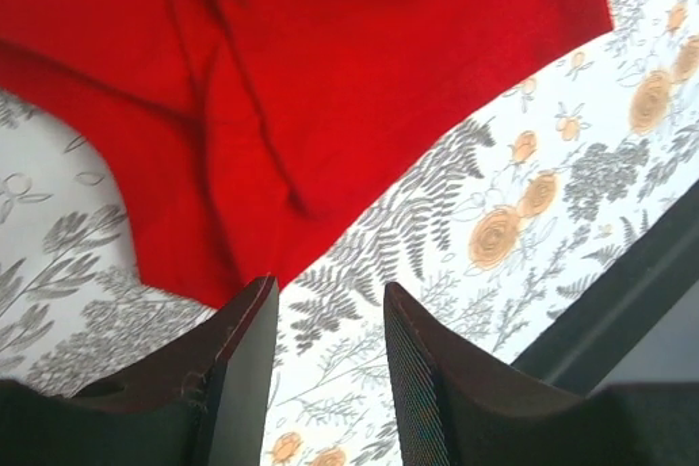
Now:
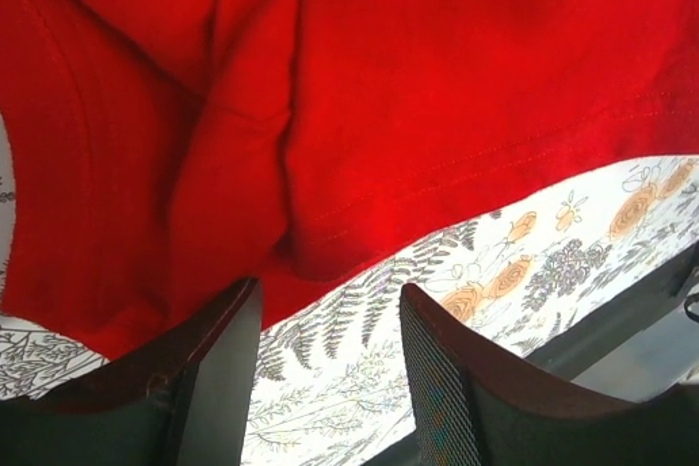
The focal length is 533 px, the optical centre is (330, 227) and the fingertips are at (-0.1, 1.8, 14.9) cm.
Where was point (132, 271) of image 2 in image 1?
[205, 240]
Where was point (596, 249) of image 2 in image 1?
[629, 148]
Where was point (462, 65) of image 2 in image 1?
[366, 44]
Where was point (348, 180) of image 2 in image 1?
[318, 144]
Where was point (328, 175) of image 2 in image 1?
[302, 145]
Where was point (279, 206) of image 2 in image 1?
[278, 173]
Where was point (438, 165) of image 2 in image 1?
[383, 115]
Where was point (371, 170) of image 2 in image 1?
[332, 133]
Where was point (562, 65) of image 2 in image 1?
[452, 15]
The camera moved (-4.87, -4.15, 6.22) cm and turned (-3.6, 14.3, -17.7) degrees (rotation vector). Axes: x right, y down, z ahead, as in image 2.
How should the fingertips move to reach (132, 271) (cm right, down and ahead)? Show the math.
Same point in image 1: (205, 240)
Lens distortion: small
With the camera's turn undone = (205, 240) rotated by (3.6, -14.3, 17.7) degrees = (62, 142)
Parallax in y = 142 − 271 = -129 px
Pixels from centre = 142 − 227 = -85 px
Depth = (focal length × move down − pixels from centre × move ahead) ÷ parallax = (533 × (-4.15) − (-85) × 6.22) ÷ (-129) = (-2211.95 − (-528.7)) ÷ (-129) = -1683.25 ÷ (-129) = 13.0 cm
Right of the camera = (x − centre x) × depth ÷ focal length = (132 − 330) × 13.0 ÷ 533 = -4.8 cm
Down from the camera = (y − centre y) × depth ÷ focal length = (271 − 227) × 13.0 ÷ 533 = 1.1 cm
Offset = (right, down, depth) − fingertips = (-4.8, 1.1, 13.0) − (-0.1, 1.8, 14.9) = (-4.7, -0.7, -1.9) cm
Is that point where the fingertips would close? no
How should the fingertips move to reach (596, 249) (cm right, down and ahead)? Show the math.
Same point in image 1: (629, 148)
Lens distortion: small
With the camera's turn undone = (629, 148) rotated by (3.6, -14.3, 17.7) degrees = (489, 190)
Parallax in x = 489 − 596 = -107 px
Pixels from centre = 489 − 330 = 159 px
Depth = (focal length × move right − pixels from centre × move ahead) ÷ parallax = (533 × (-4.87) − 159 × 6.22) ÷ (-107) = (-2595.71 − 988.98) ÷ (-107) = -3584.69 ÷ (-107) = 33.5 cm
Right of the camera ≈ 16.8 cm
Down from the camera ≈ 1.5 cm
Offset = (right, down, depth) − fingertips = (16.8, 1.5, 33.5) − (-0.1, 1.8, 14.9) = (16.9, -0.3, 18.6) cm
Is that point where the fingertips would close? no
